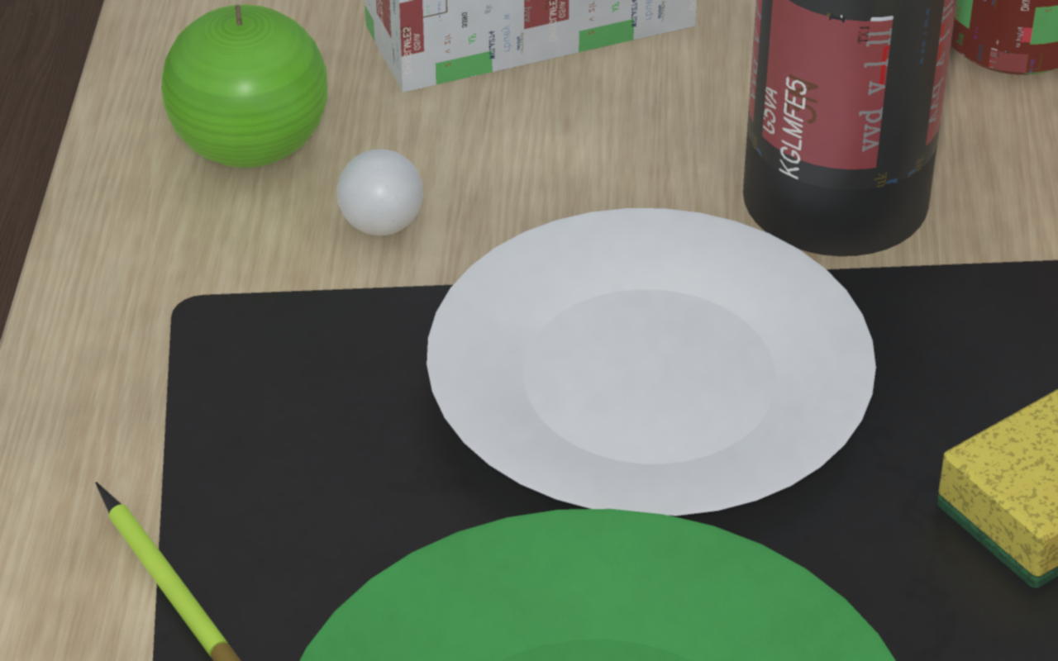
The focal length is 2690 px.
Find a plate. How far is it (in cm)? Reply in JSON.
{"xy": [650, 361], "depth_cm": 118.0}
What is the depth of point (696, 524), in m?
1.080
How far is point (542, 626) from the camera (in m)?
1.064
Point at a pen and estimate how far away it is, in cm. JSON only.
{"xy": [168, 579], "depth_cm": 108.0}
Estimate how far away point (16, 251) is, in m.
2.236
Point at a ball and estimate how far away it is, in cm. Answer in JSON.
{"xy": [379, 192], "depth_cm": 122.2}
